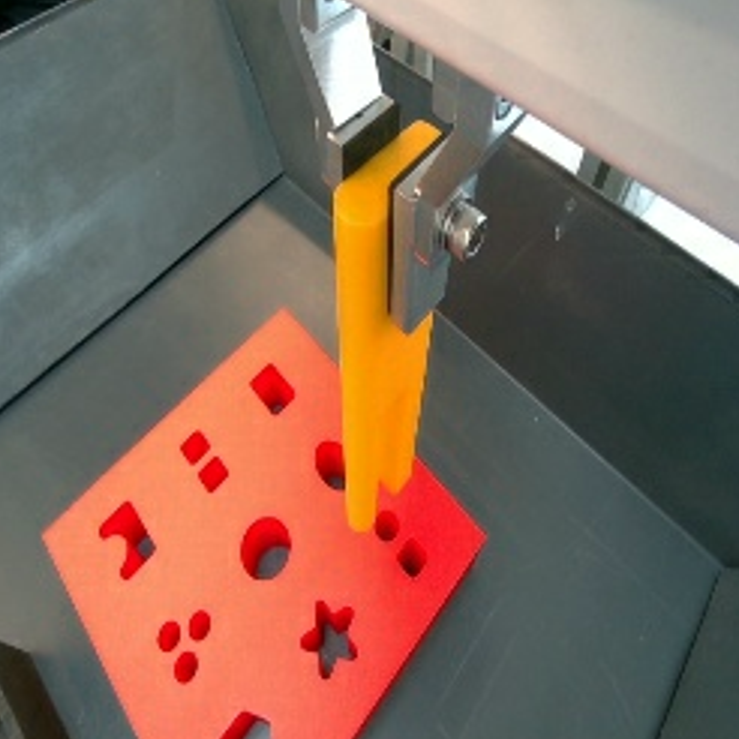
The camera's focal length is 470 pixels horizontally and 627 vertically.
Which of pixel (148, 377) and pixel (295, 386) is at the greater distance from the camera?
Answer: Pixel (148, 377) lies farther out.
Is it more than 0.71m from the camera to pixel (289, 133)? (Y/N)
Answer: N
Pixel (488, 710) closer than pixel (295, 187)? (Y/N)
Answer: Y
Estimate the distance from the camera to pixel (638, 719). Round it.
Answer: Its depth is about 0.33m.
